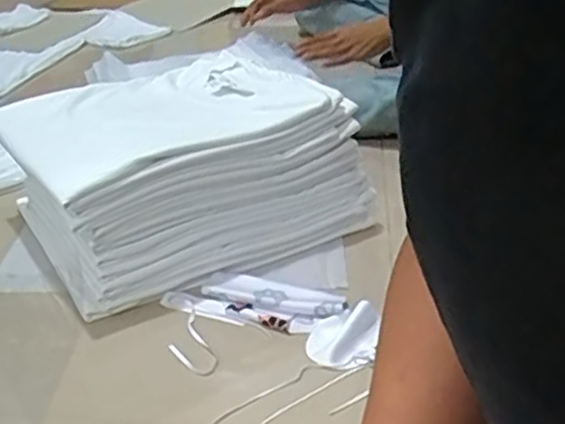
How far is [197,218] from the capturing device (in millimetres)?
748

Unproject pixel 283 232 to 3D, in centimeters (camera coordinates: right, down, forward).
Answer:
(0.1, 2.4, 80.1)

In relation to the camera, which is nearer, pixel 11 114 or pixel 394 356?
pixel 394 356

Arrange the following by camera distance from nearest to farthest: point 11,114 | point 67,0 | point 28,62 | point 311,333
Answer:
point 311,333, point 11,114, point 28,62, point 67,0

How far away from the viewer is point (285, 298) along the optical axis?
0.730 meters

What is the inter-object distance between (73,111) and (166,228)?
0.215 metres

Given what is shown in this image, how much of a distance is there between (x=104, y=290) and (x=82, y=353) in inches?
2.70

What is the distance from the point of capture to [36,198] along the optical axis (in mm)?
913

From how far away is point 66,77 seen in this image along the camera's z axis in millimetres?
1509

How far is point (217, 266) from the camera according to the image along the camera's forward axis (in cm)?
76.5

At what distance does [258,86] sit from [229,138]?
5.73 inches

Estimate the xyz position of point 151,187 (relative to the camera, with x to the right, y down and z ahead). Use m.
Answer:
(-0.132, -0.025, 0.703)

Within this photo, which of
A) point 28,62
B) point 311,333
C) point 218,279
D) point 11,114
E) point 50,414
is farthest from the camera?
point 28,62

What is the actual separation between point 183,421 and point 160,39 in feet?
4.081

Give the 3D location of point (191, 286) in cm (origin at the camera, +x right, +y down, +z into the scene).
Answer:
(-9.8, 8.0, 75.1)

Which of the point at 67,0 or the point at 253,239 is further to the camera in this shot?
the point at 67,0

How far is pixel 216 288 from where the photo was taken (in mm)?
752

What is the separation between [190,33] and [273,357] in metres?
1.212

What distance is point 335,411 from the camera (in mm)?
602

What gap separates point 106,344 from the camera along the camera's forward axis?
2.248 ft

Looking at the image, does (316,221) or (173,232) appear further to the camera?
(316,221)

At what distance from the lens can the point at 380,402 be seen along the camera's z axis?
1.268 feet
